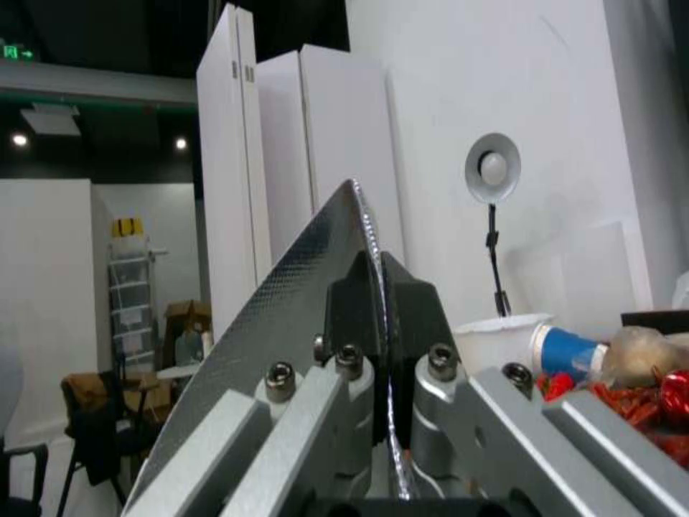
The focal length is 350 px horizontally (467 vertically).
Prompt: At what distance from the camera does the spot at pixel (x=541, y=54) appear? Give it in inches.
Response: About 38.5 in

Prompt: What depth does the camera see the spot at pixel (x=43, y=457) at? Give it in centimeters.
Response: About 172.3 cm

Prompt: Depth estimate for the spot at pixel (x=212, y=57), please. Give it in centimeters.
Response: About 134.7 cm

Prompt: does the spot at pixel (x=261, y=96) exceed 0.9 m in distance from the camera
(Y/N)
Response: Y

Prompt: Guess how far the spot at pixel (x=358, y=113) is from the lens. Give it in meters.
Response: About 1.569 m

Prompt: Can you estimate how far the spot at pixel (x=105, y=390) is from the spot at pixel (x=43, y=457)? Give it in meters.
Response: About 0.649 m

